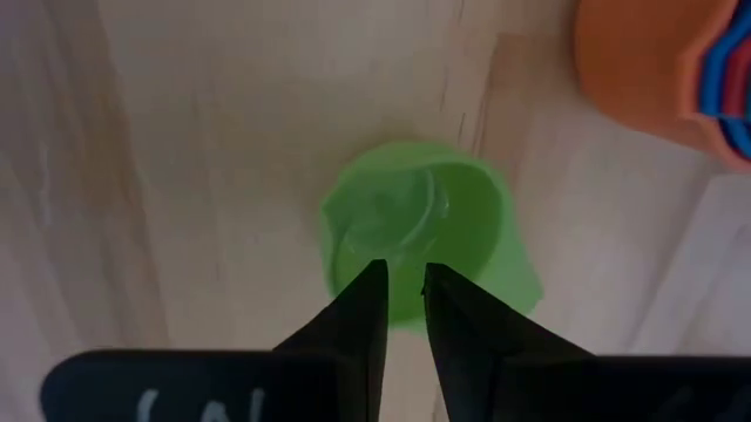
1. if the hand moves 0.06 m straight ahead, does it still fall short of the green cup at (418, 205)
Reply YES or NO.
NO
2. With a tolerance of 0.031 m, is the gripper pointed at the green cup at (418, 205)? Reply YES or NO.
YES
